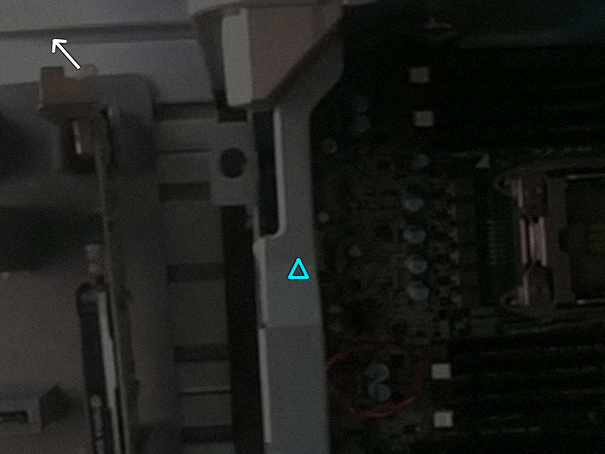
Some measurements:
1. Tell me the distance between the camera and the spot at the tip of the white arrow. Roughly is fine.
Maybe 15 in.
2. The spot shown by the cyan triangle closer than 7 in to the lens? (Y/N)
N
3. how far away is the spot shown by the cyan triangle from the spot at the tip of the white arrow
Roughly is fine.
About 9 in.
